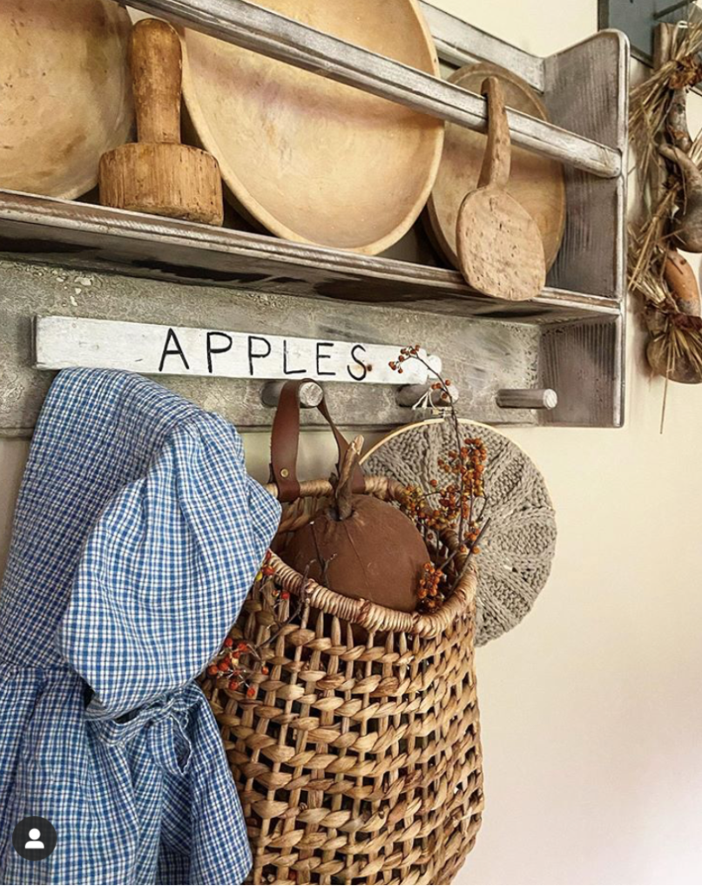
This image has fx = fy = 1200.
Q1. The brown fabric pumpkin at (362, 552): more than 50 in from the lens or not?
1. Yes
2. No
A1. 2

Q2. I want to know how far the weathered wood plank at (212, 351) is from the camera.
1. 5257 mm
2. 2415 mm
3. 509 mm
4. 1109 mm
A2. 4

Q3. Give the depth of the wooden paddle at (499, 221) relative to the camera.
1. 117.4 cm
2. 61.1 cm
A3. 1

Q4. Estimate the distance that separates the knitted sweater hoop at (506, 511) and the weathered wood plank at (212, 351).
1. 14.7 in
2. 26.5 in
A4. 1

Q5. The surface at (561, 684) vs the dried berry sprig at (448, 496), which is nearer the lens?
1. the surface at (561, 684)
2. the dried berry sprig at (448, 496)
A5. 2

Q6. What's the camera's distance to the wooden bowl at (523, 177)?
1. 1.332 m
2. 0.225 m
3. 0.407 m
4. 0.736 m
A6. 1

